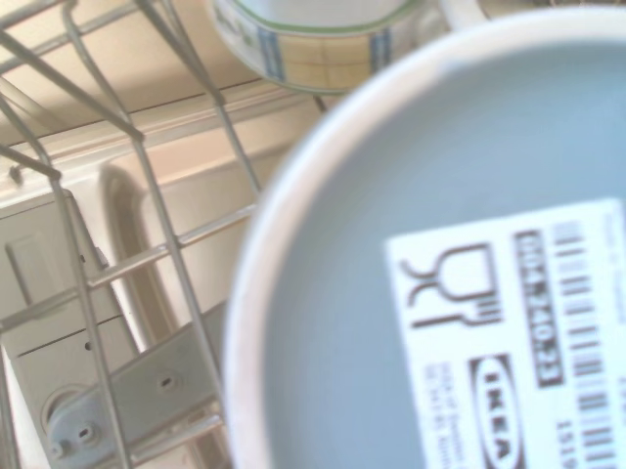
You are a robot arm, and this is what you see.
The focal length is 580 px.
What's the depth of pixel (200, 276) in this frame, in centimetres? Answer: 46.7
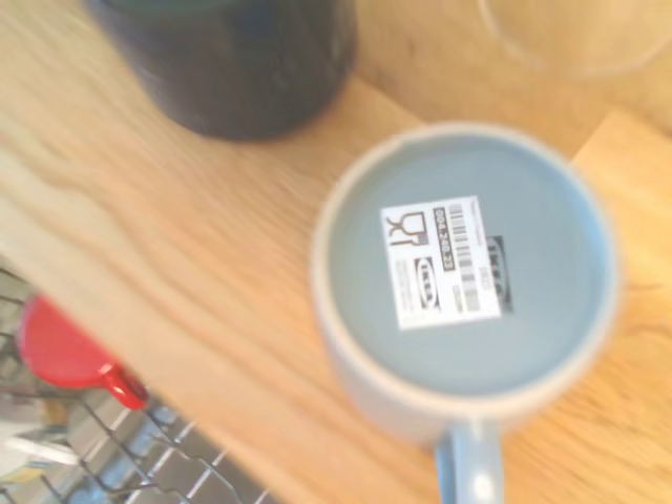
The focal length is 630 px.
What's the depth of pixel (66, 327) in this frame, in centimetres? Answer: 50.4
